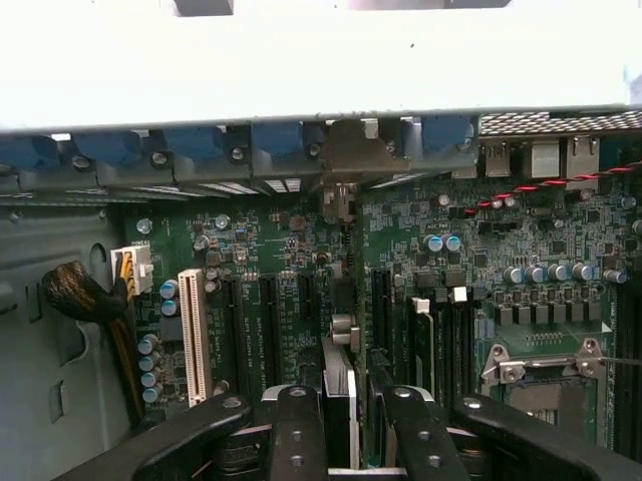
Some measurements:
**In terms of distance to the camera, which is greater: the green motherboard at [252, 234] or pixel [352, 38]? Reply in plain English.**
The green motherboard at [252, 234] lies farther out.

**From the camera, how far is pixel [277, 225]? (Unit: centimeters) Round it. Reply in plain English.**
Approximately 22 cm.

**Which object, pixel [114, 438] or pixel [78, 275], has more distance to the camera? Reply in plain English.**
Pixel [114, 438] is the more distant one.

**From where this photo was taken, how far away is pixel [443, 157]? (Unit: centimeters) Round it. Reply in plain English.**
11 cm.

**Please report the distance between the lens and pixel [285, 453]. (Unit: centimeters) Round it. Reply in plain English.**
Depth: 8 cm.

